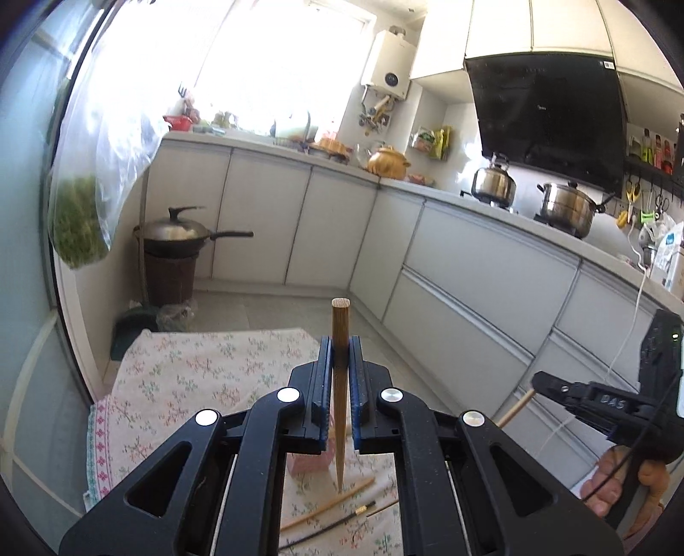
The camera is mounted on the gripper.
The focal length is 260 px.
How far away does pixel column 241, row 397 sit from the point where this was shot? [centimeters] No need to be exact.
It's roughly 45 cm from the lens.
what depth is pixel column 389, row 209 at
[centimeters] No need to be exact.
Around 132 cm.
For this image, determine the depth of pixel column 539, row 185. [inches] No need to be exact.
34 in or so.
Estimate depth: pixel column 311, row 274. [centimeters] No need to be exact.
It's roughly 149 cm from the lens.
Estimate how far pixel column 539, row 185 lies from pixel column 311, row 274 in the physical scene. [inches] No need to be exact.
Approximately 50 in.
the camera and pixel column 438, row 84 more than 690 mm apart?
Yes
